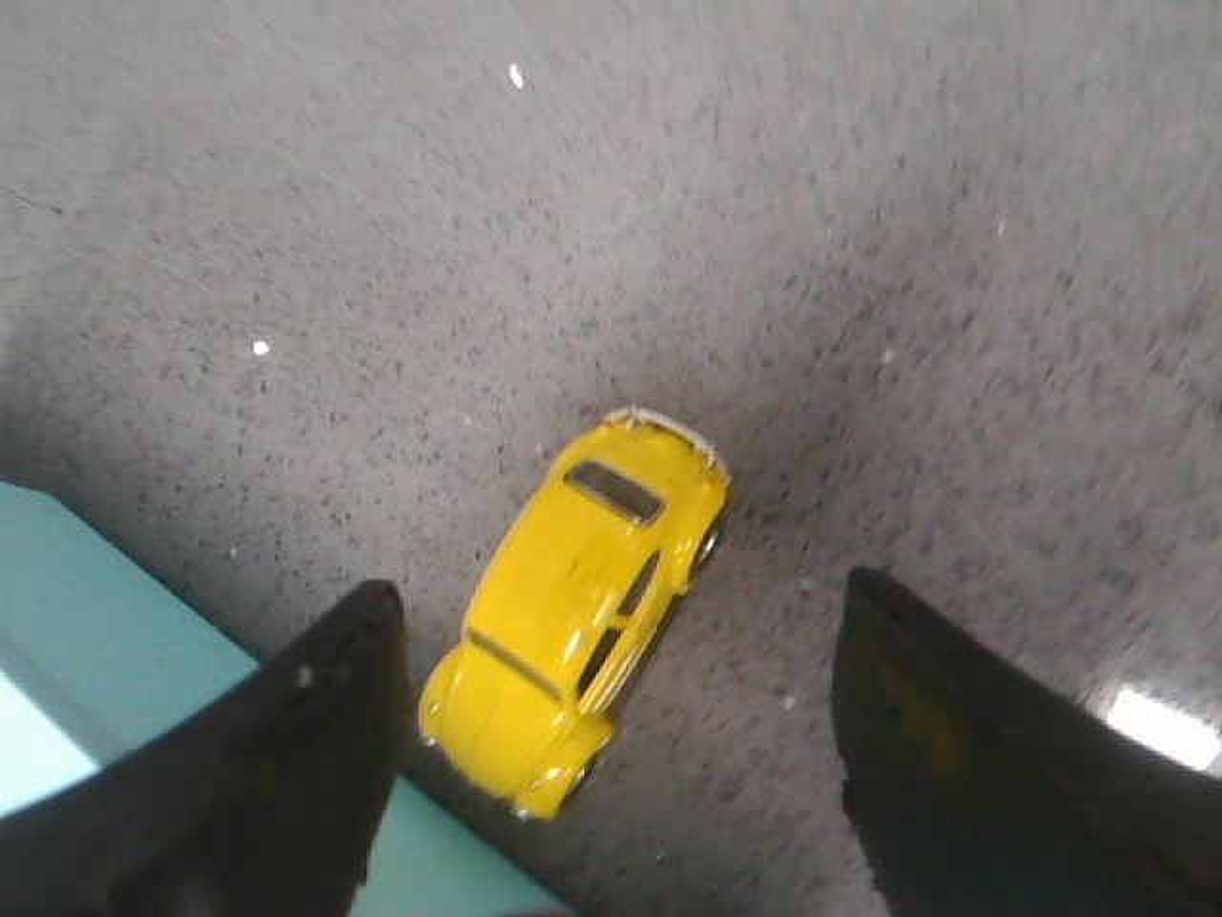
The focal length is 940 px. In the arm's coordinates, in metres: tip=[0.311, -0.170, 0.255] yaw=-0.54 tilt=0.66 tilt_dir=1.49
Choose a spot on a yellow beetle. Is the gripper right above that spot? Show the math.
Yellow beetle: pixel (613, 539)
Spot straight below the gripper: (769, 668)
Gap right in the picture ≈ -0.033 m
Gap up in the picture ≈ 0.029 m
Picture right, in the arm's axes = (cos(yaw), sin(yaw)) = (cos(-0.54), sin(-0.54)) = (0.858, -0.514)
Picture up, in the arm's axes = (-sin(yaw), cos(yaw)) = (0.514, 0.858)
Move = gap right × picture right + gap up × picture up = -0.033 × (0.858, -0.514) + 0.029 × (0.514, 0.858) = (-0.013, 0.042) m
Target = tip + move = (0.311, -0.170) + (-0.013, 0.042) = (0.298, -0.128) m
Length of the move = √((-0.013)² + 0.042²) = 0.044 m
Lined up (within 0.02 m)? 0.044 ≥ 0.02, so no
